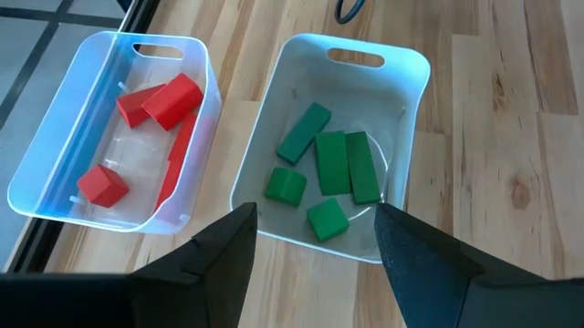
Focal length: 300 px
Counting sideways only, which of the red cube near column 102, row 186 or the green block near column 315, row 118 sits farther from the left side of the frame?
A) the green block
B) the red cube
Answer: A
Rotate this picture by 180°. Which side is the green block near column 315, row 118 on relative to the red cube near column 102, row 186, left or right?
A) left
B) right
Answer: A
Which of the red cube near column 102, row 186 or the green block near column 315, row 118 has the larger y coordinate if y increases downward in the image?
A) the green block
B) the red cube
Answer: B
